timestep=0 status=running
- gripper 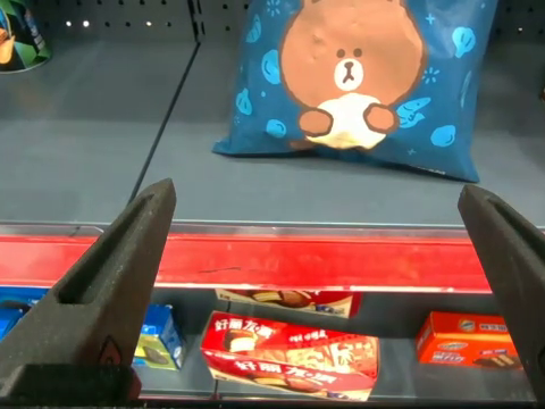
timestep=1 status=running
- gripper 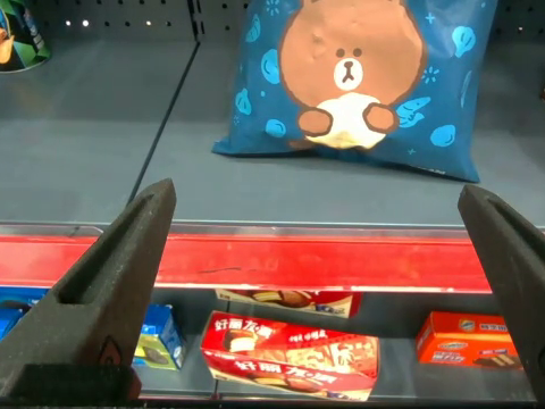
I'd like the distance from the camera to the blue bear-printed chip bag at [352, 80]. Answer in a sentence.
Along the camera's viewing axis, the blue bear-printed chip bag at [352, 80] is 9.2 inches out.
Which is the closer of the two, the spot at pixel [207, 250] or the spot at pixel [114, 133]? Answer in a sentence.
In the depth comparison of the spot at pixel [207, 250] and the spot at pixel [114, 133], the closer one is the spot at pixel [207, 250].
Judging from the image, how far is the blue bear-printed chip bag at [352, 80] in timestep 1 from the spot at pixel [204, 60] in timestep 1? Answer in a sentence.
The Euclidean distance from the blue bear-printed chip bag at [352, 80] in timestep 1 to the spot at pixel [204, 60] in timestep 1 measures 9.8 inches.
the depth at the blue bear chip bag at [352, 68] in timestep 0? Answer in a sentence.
The blue bear chip bag at [352, 68] in timestep 0 is at a depth of 9.1 inches.
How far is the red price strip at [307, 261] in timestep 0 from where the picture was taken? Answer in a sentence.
The image puts the red price strip at [307, 261] in timestep 0 at a depth of 10.7 inches.
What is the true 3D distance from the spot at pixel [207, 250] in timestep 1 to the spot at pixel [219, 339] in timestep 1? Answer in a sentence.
The direct distance between the spot at pixel [207, 250] in timestep 1 and the spot at pixel [219, 339] in timestep 1 works out to 12.7 inches.
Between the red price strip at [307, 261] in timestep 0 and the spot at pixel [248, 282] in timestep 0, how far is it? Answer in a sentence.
The distance of the spot at pixel [248, 282] in timestep 0 from the red price strip at [307, 261] in timestep 0 is about 1.9 inches.
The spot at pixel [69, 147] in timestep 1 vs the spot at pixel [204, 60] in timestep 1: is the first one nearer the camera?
Yes
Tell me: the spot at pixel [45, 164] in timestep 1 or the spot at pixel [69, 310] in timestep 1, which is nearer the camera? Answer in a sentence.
Comparing how far the spot at pixel [45, 164] in timestep 1 and the spot at pixel [69, 310] in timestep 1 are from the camera, the nearer is the spot at pixel [69, 310] in timestep 1.
